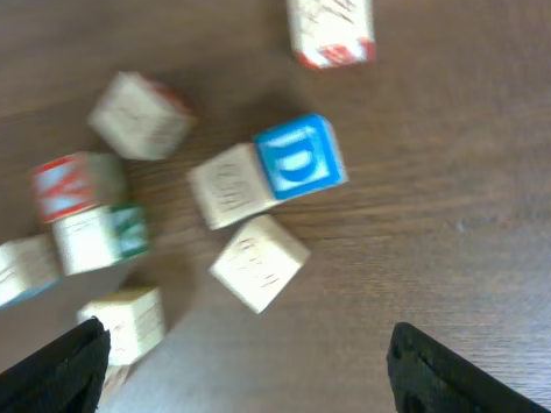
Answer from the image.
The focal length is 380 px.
What's the z-distance of the plain tan block at pixel (227, 179) from the camera? Use a full sentence. From the look of it, the plain tan block at pixel (227, 179) is 6.7 in from the camera.
Let's figure out how wide the plain tan block at pixel (227, 179) is. Use a full sentence. The real-world width of the plain tan block at pixel (227, 179) is close to 1.3 in.
